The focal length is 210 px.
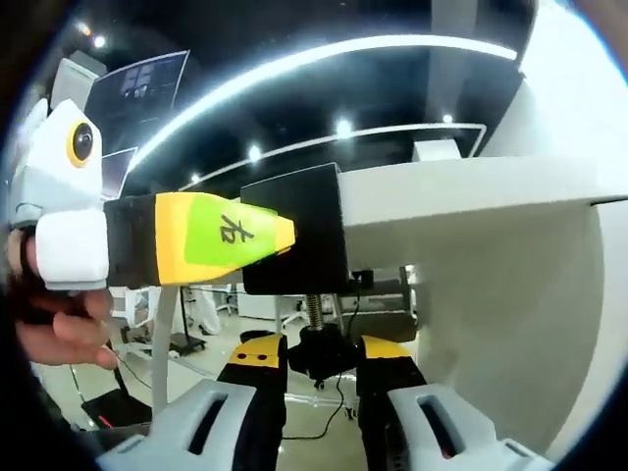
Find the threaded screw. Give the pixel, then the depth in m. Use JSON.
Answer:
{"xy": [313, 312], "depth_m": 0.103}

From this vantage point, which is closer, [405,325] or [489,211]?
[489,211]

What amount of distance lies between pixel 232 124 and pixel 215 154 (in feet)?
2.90

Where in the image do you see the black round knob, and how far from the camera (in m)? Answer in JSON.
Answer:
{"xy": [321, 349], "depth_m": 0.095}

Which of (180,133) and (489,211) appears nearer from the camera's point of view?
(489,211)

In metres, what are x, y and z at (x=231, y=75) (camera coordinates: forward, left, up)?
(1.802, 1.160, 2.014)

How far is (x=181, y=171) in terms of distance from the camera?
348.3 cm

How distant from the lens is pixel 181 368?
102.0cm

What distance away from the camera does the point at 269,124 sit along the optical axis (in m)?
2.84

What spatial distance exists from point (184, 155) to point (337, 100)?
2.91 meters

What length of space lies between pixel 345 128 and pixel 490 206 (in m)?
3.50

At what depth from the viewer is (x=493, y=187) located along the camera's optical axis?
0.214 ft

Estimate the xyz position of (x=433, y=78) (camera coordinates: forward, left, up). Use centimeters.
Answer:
(191.0, -148.6, 216.4)

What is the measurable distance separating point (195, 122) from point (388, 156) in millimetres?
3522

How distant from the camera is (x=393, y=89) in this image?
2.26 m

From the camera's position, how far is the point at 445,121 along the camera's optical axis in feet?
8.88

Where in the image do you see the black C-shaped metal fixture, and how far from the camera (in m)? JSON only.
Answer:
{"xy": [316, 230], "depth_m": 0.082}

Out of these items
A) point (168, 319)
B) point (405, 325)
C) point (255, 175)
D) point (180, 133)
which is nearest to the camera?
point (168, 319)

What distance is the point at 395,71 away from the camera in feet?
6.33

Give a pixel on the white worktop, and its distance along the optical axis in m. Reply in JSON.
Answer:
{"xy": [461, 196], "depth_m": 0.070}

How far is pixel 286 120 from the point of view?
280.7 centimetres
